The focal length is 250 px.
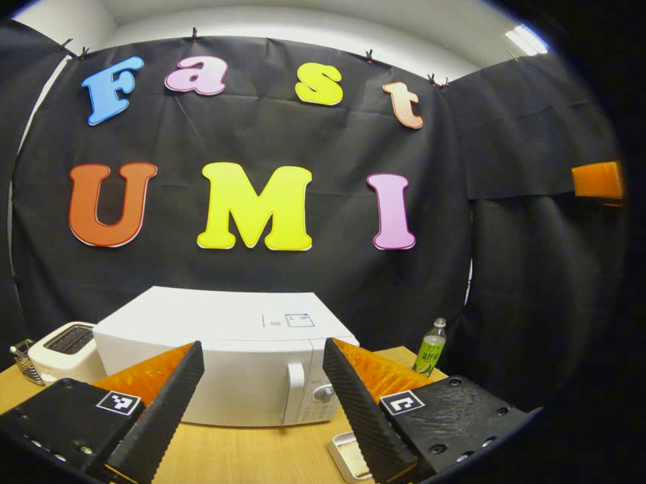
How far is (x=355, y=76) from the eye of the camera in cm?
81.2

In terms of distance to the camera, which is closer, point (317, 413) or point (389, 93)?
point (317, 413)

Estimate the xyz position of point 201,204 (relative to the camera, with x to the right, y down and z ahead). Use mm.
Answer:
(-345, -125, 638)

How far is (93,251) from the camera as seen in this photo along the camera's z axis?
477 millimetres

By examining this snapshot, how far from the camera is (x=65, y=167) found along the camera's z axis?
40.6cm

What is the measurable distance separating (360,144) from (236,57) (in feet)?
1.975

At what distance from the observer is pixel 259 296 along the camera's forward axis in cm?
48.7

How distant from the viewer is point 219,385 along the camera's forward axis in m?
0.261

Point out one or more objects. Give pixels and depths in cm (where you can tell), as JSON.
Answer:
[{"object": "white box-shaped microwave oven", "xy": [228, 357], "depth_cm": 26.2}, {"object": "green plastic bottle", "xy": [431, 348], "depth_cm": 47.8}, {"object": "small white tray", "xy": [348, 458]}]

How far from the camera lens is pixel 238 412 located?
27.3 centimetres

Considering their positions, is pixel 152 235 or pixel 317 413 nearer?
pixel 317 413

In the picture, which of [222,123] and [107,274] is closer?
[107,274]

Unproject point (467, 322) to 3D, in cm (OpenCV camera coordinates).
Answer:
(63.1, 37.1, 86.1)

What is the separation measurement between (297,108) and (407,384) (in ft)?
2.881

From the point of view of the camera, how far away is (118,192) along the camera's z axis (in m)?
0.518

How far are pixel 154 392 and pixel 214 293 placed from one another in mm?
427

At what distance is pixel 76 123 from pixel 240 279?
2.793ft

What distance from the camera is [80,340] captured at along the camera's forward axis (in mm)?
249
